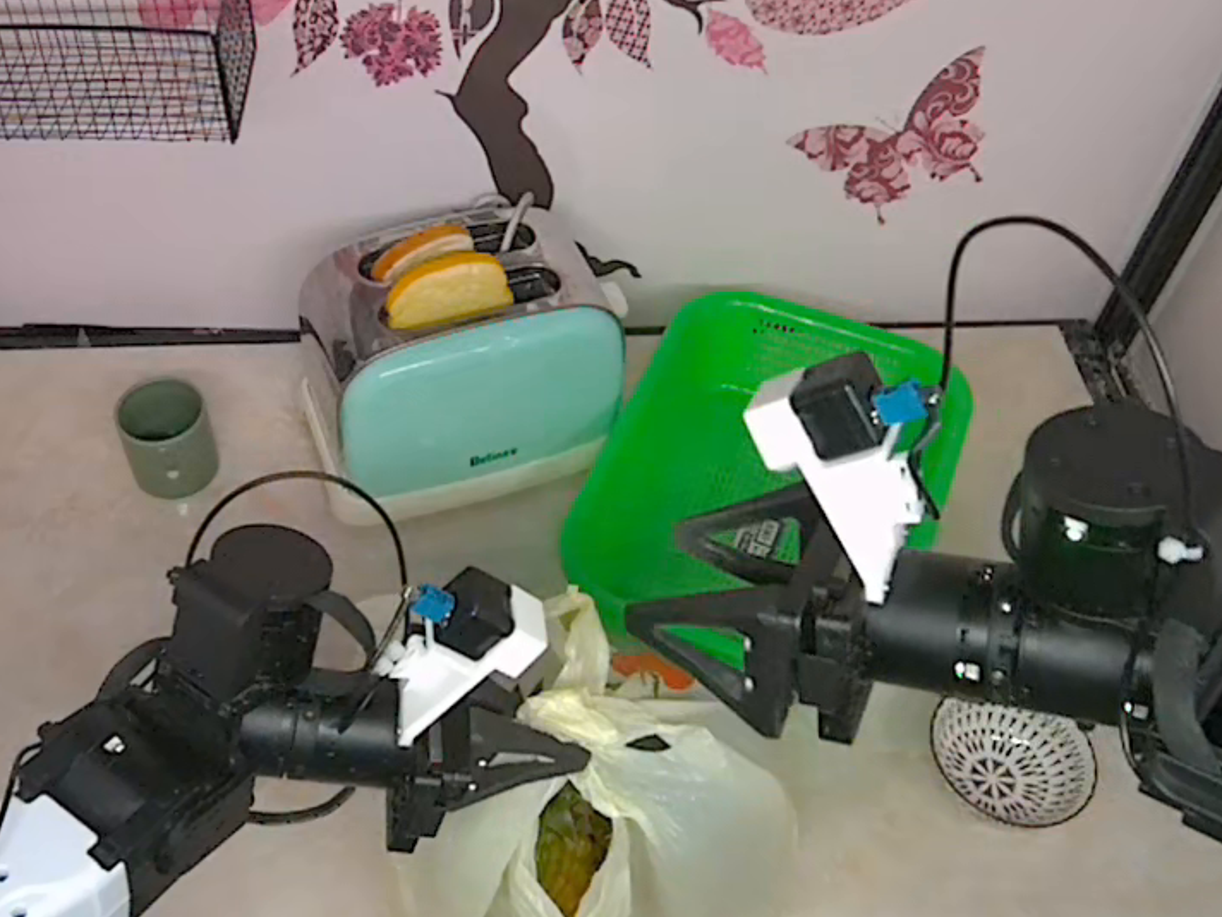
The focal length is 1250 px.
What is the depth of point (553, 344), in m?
0.987
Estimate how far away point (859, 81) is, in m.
1.070
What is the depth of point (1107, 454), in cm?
42.7
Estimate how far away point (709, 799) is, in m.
0.653
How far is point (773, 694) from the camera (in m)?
0.498
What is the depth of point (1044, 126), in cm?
111.5
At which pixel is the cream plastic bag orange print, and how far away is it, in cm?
(701, 831), 65.5 cm
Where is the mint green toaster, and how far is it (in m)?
(405, 421), 0.977 m
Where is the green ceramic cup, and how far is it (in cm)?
(165, 430), 106.3 cm
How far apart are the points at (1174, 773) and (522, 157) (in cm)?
81.6
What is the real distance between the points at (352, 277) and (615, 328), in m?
0.220
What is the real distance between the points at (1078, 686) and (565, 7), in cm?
73.5
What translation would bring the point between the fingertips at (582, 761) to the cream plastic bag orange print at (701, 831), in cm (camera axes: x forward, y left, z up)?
0.0, -6.2, -3.7
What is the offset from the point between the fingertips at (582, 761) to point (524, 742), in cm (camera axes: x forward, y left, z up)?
-2.8, 3.2, 1.7
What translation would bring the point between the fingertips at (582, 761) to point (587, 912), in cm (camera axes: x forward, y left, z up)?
2.8, -0.5, -9.0
